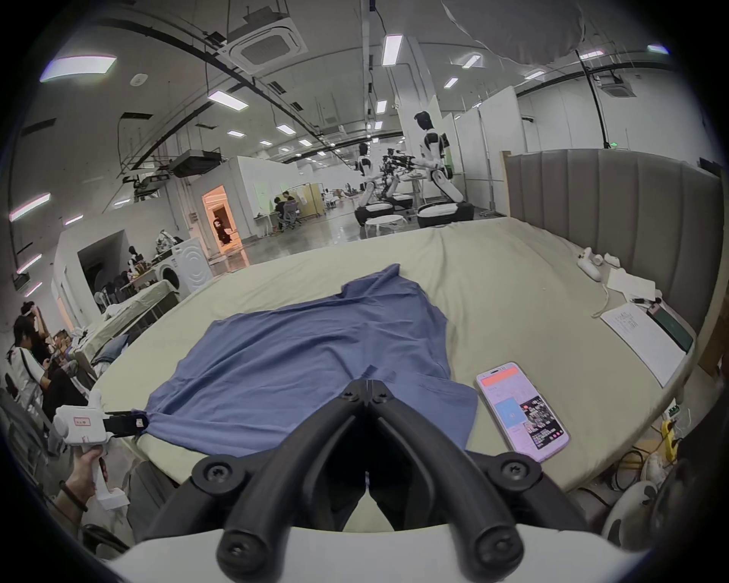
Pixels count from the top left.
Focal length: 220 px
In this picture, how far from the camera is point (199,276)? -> 2.413 m
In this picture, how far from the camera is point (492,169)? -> 2.542 m
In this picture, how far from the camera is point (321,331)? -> 0.436 m
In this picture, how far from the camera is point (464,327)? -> 0.362 m
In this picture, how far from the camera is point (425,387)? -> 0.266 m
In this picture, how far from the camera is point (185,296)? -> 2.222 m
